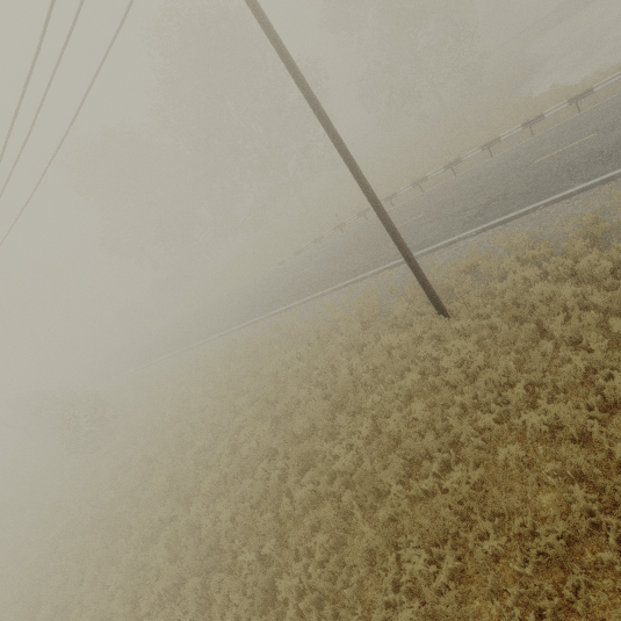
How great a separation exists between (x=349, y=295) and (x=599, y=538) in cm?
1286

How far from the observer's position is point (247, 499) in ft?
35.1

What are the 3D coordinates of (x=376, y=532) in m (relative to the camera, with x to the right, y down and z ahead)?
(1.45, 4.79, 7.83)

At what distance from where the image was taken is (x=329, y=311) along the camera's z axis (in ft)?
56.6

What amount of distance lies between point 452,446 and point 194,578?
283 inches

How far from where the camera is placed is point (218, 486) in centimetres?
1194

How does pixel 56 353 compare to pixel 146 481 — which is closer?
pixel 146 481

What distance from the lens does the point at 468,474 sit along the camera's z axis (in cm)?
721

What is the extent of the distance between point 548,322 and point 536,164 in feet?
31.8

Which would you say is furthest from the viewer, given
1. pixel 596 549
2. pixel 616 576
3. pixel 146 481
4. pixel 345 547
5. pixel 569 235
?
pixel 146 481

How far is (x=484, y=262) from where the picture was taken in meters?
12.0

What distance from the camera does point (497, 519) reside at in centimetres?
622

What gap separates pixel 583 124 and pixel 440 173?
27.0ft

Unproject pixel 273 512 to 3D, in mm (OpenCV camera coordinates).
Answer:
(-990, 5557, 10172)

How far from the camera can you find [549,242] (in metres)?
11.3

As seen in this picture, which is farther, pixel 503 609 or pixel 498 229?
pixel 498 229

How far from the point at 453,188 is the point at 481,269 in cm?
871

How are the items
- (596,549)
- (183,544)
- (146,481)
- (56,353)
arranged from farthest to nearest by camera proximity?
1. (56,353)
2. (146,481)
3. (183,544)
4. (596,549)

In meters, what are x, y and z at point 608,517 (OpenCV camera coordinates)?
(4.47, 3.10, 5.22)

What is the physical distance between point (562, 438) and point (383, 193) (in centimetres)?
2247

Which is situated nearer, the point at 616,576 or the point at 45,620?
the point at 616,576

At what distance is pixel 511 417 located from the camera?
7.74 meters
